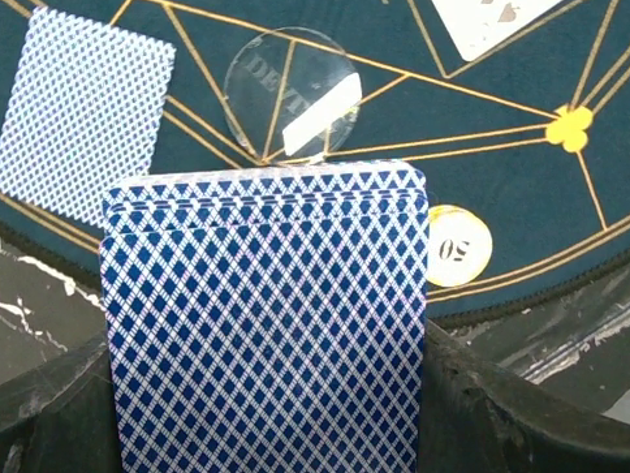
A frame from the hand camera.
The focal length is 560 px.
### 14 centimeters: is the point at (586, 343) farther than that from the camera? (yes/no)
yes

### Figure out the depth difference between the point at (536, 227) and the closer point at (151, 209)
That's about 20.8 centimeters.

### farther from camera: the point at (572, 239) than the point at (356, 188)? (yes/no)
yes

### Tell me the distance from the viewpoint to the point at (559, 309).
33.0 centimeters from the camera.

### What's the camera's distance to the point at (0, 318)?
It's 29.0 centimeters away.

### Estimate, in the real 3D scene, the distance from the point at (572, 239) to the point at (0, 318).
About 31.1 centimeters, straight-line.

